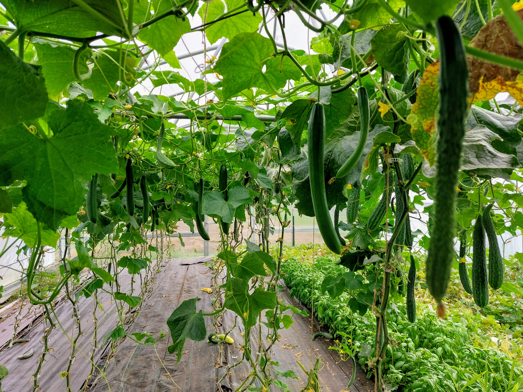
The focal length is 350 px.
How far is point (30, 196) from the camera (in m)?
0.85
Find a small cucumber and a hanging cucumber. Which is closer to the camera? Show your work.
Small cucumber: at (320, 177), depth ≈ 74.1 cm
Hanging cucumber: at (446, 156), depth ≈ 34.9 cm
Comparison: 34.9 < 74.1
Answer: hanging cucumber
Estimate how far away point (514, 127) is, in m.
0.95
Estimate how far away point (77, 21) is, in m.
0.81
